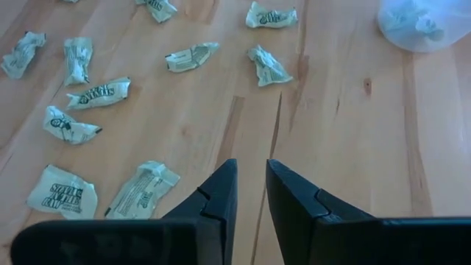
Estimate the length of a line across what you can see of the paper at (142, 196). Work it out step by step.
Actual span ≈ 3.2 cm
Edges: (125, 183), (155, 206)
Span in the image = √((155 − 125)² + (206 − 183)²) = 38 px
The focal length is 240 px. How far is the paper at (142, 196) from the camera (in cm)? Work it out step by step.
Depth = focal length × actual span / span in the image = 240 × 3.2 / 38 = 20.2 cm
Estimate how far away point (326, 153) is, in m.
0.211
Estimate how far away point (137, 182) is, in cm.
19.6
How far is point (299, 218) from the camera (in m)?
0.071
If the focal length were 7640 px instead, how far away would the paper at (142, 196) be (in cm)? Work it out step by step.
Depth = focal length × actual span / span in the image = 7640 × 3.2 / 38 = 643.4 cm
